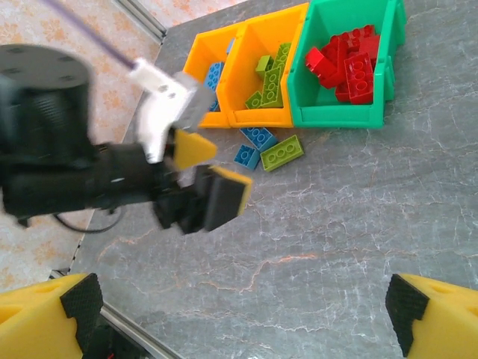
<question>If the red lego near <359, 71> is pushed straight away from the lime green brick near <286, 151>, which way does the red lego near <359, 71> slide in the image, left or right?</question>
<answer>right</answer>
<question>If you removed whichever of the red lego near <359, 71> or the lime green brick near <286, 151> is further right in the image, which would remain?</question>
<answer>the lime green brick</answer>
